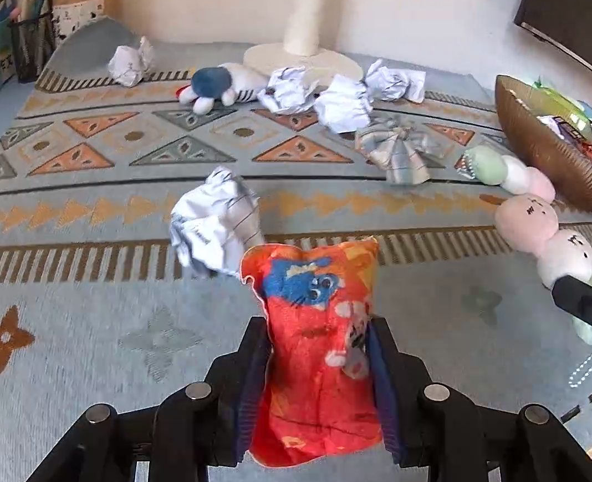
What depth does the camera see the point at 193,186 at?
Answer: 23.6 cm.
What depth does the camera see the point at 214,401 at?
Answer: 7.4 cm.
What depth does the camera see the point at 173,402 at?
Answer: 7.1 cm.
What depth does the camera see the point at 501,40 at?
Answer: 47.6 cm.
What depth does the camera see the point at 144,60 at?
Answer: 32.1 cm.
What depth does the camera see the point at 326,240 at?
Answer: 22.1 cm.
